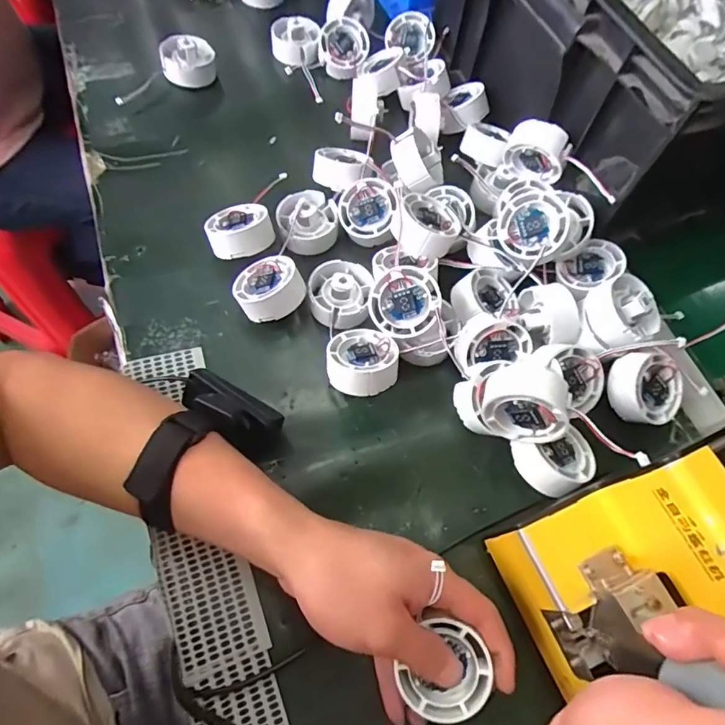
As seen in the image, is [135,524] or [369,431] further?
[135,524]

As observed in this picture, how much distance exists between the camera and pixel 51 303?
0.996 metres

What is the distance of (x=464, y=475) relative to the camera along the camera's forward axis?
0.360m

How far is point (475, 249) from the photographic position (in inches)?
16.29

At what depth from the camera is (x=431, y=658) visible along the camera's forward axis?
25.8 centimetres

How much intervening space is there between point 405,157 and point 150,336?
0.266 m

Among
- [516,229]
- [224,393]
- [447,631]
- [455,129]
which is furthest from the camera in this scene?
[455,129]

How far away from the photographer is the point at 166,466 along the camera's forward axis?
284 mm

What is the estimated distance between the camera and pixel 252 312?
0.381 m

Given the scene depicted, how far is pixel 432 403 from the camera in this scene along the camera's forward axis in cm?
38.2

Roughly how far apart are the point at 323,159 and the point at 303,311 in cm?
15.2

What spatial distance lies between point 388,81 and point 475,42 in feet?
0.309

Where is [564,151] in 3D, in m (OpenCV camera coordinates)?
(0.170, -0.178, 0.408)

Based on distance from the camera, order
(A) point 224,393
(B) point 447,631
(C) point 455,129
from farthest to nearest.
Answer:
1. (C) point 455,129
2. (A) point 224,393
3. (B) point 447,631

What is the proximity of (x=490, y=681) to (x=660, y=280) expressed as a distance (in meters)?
0.458

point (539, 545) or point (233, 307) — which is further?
point (233, 307)

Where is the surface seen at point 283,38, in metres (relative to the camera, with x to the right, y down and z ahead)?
(-0.089, -0.366, 0.547)

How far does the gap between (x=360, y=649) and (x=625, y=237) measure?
0.411 m

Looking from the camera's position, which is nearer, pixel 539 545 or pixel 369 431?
pixel 539 545

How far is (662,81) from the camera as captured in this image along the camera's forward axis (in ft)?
1.064

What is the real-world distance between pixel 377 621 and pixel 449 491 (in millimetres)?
126

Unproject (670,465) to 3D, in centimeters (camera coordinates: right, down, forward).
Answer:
(14.3, 4.8, 22.6)

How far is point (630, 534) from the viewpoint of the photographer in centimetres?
26.7
